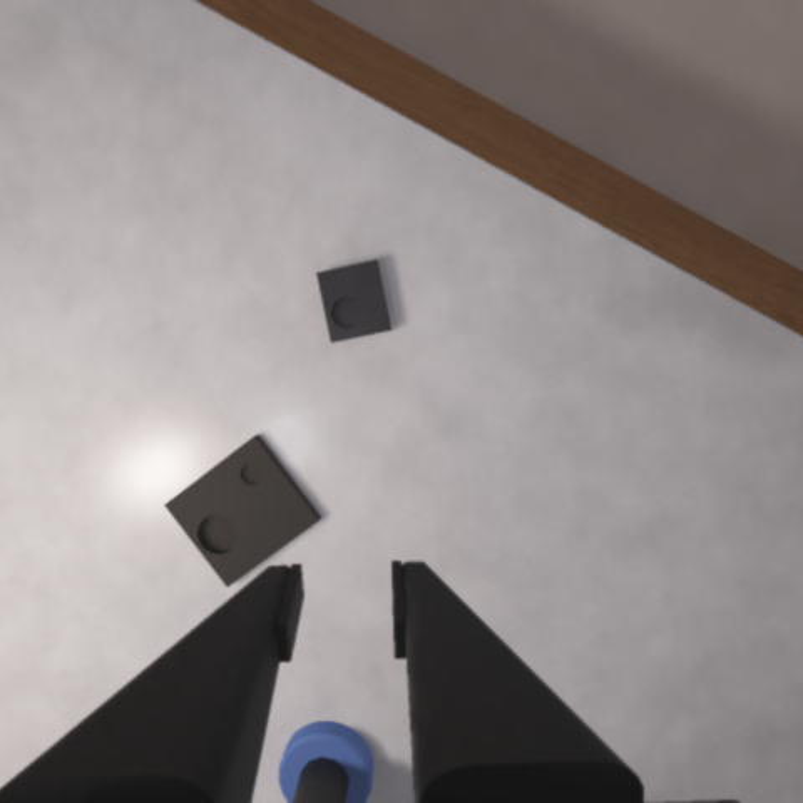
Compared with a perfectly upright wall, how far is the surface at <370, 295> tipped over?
90°

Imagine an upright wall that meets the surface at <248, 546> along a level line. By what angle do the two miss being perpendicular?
0°

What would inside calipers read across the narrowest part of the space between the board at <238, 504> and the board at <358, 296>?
11.1 centimeters

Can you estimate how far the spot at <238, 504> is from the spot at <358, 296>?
22.0 centimeters

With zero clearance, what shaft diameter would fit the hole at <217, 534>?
3.8 centimeters

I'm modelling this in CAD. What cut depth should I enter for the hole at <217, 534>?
0.8 centimeters

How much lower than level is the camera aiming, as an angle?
85°

